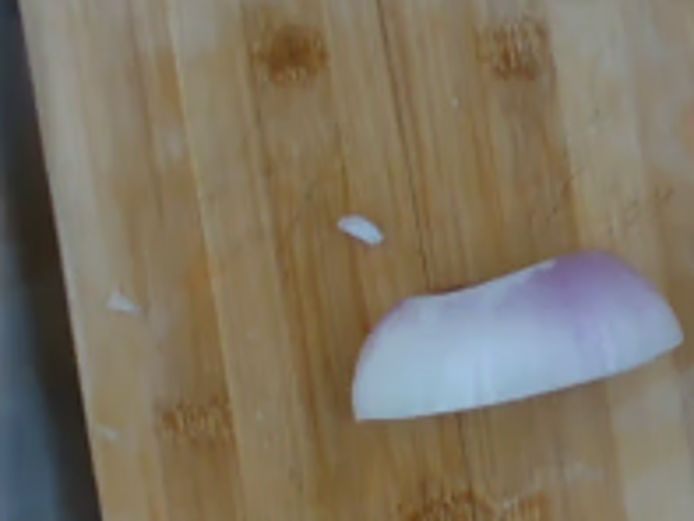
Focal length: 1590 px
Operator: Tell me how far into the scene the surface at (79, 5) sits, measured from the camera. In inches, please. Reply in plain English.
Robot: The camera is 17.3 in from the surface at (79, 5).
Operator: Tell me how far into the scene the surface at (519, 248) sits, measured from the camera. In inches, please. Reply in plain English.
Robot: The camera is 16.9 in from the surface at (519, 248).
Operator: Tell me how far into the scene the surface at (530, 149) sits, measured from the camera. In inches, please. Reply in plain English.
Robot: The camera is 16.9 in from the surface at (530, 149).
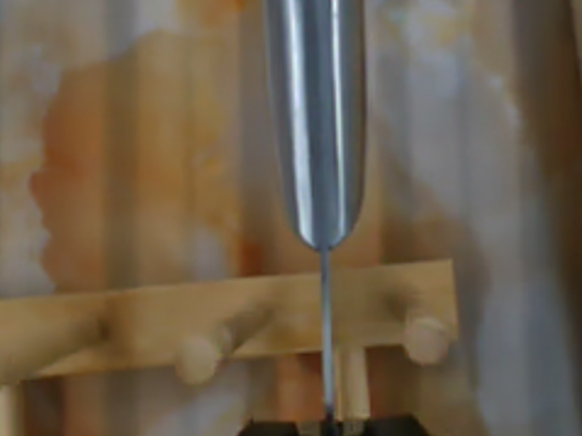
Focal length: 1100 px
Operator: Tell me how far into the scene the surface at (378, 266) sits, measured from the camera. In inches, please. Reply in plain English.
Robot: The camera is 12.1 in from the surface at (378, 266).
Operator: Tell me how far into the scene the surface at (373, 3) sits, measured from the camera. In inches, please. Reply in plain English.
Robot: The camera is 12.5 in from the surface at (373, 3).
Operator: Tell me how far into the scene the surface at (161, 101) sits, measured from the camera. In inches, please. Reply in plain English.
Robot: The camera is 12.7 in from the surface at (161, 101).
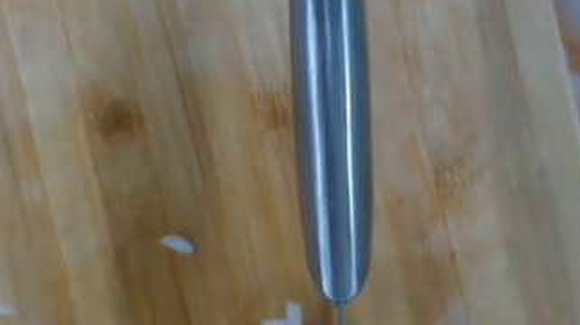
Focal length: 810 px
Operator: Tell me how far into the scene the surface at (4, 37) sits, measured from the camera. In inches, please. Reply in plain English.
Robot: The camera is 12.4 in from the surface at (4, 37).
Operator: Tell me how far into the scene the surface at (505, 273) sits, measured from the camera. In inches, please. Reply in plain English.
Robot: The camera is 11.6 in from the surface at (505, 273).
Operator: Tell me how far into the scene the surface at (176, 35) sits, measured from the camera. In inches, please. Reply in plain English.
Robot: The camera is 12.2 in from the surface at (176, 35).
